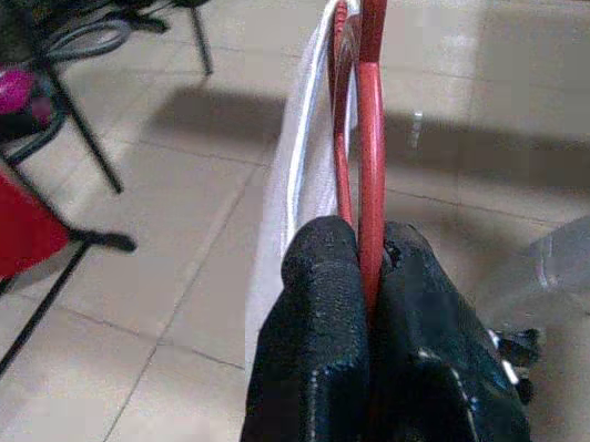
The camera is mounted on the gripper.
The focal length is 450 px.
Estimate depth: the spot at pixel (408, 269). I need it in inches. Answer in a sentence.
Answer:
The estimated depth of the spot at pixel (408, 269) from the camera is 2.8 inches.
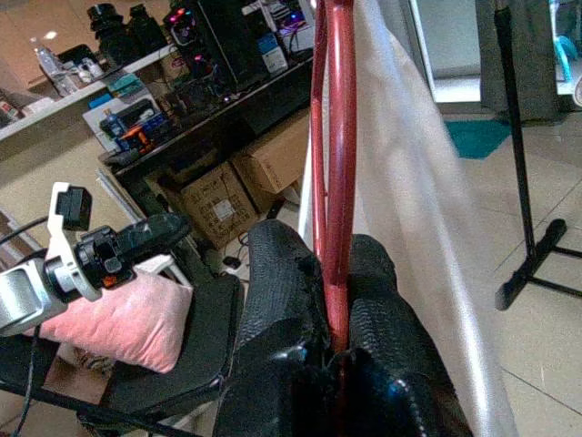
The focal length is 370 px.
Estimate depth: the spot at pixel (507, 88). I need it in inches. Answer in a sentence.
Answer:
The estimated depth of the spot at pixel (507, 88) from the camera is 32.5 inches.
